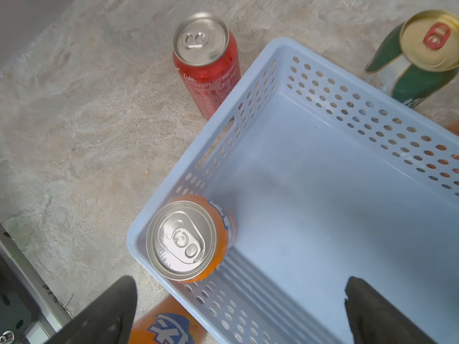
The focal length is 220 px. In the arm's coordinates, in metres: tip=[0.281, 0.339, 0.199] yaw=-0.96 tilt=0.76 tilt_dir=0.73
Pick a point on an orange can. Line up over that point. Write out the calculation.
Orange can: at (192, 228)
Where the gripper would land: (257, 252)
Offset right in the picture ≈ -0.045 m
Offset up in the picture ≈ 0.024 m
Picture right, in the arm's axes = (cos(yaw), sin(yaw)) = (cos(-0.96), sin(-0.96)) = (0.574, -0.819)
Picture up, in the arm's axes = (-sin(yaw), cos(yaw)) = (0.819, 0.574)
Move = offset right × picture right + offset up × picture up = -0.045 × (0.574, -0.819) + 0.024 × (0.819, 0.574) = (-0.006, 0.051) m
Goal = tip + move = (0.281, 0.339) + (-0.006, 0.051) = (0.275, 0.390) m
Length of the move = √((-0.006)² + 0.051²) = 0.051 m
Already lined up (within 0.02 m)? 0.051 ≥ 0.02, so no
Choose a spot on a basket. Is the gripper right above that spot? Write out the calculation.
Basket: at (352, 189)
Where the gripper would land: (257, 252)
Offset right in the picture ≈ 0.119 m
Offset up in the picture ≈ 0.072 m
Picture right, in the arm's axes = (cos(yaw), sin(yaw)) = (cos(-0.96), sin(-0.96)) = (0.574, -0.819)
Picture up, in the arm's axes = (-sin(yaw), cos(yaw)) = (0.819, 0.574)
Move = offset right × picture right + offset up × picture up = 0.119 × (0.574, -0.819) + 0.072 × (0.819, 0.574) = (0.127, -0.056) m
Goal = tip + move = (0.281, 0.339) + (0.127, -0.056) = (0.408, 0.283) m
Length of the move = √(0.127² + (-0.056)²) = 0.139 m
Lined up (within 0.02 m)? 0.139 ≥ 0.02, so no
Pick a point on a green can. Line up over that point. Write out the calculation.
Green can: at (421, 54)
Where the gripper would land: (257, 252)
Offset right in the picture ≈ 0.144 m
Offset up in the picture ≈ 0.157 m
Picture right, in the arm's axes = (cos(yaw), sin(yaw)) = (cos(-0.96), sin(-0.96)) = (0.574, -0.819)
Picture up, in the arm's axes = (-sin(yaw), cos(yaw)) = (0.819, 0.574)
Move = offset right × picture right + offset up × picture up = 0.144 × (0.574, -0.819) + 0.157 × (0.819, 0.574) = (0.211, -0.028) m
Goal = tip + move = (0.281, 0.339) + (0.211, -0.028) = (0.492, 0.311) m
Length of the move = √(0.211² + (-0.028)²) = 0.213 m
Already lined up (within 0.02 m)? 0.213 ≥ 0.02, so no
